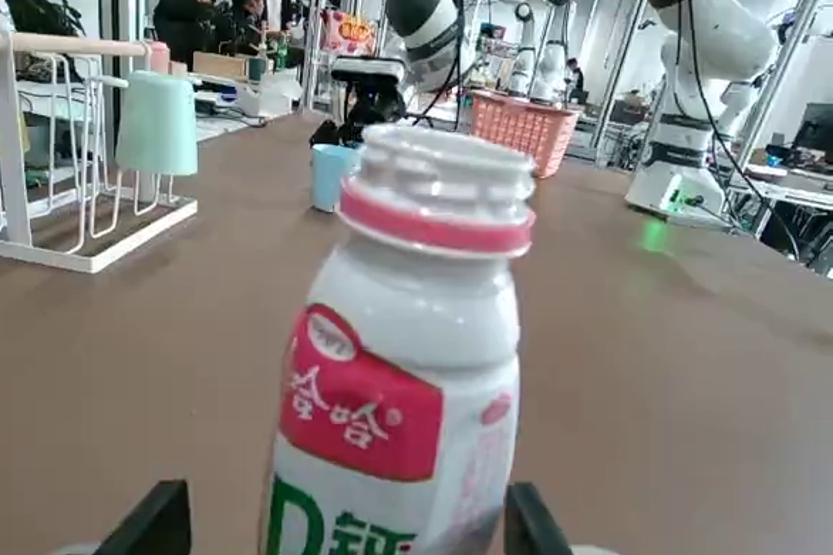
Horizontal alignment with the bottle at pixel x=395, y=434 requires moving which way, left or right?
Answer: right
